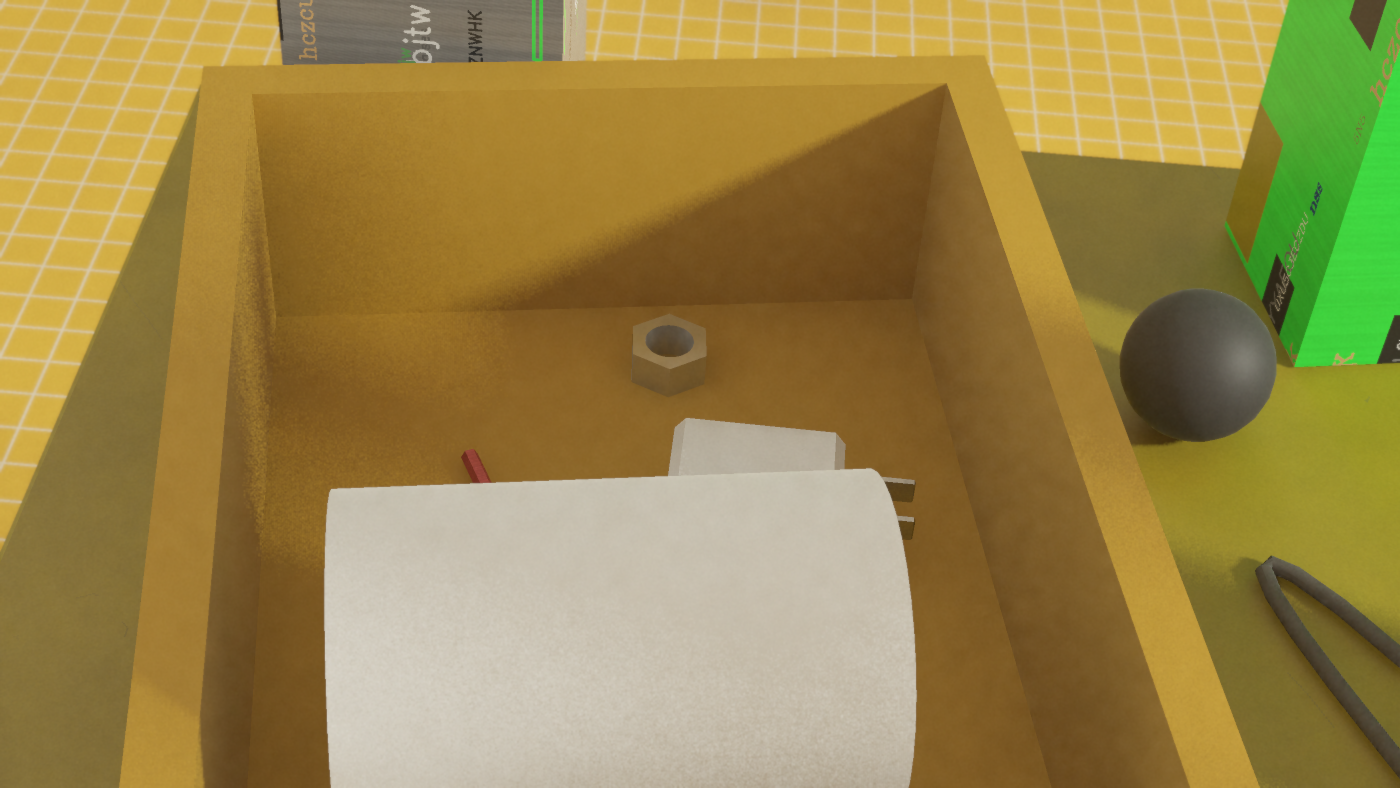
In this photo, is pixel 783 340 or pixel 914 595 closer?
pixel 914 595

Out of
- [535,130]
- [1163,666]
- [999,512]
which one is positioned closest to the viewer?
[1163,666]

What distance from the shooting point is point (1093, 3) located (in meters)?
2.370

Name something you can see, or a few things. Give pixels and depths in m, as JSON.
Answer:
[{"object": "ball", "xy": [1198, 365], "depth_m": 0.522}]

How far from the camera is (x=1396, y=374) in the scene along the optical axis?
57.4 centimetres

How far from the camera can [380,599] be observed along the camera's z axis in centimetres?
36.3

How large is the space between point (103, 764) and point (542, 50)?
0.674 ft

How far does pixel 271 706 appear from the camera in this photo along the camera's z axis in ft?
1.521

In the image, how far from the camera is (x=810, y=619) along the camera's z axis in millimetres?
369

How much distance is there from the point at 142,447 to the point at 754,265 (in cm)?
16.8

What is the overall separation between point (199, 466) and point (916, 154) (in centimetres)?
21.9

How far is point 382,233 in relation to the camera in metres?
0.546

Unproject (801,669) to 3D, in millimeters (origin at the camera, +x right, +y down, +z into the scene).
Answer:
(18, 49, 367)

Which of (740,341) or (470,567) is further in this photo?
(740,341)

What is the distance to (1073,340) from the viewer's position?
0.461 m

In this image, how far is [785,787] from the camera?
1.231 feet

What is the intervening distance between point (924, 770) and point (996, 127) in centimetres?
16.3

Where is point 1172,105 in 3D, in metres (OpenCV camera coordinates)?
(0.505, -0.308, 2.226)
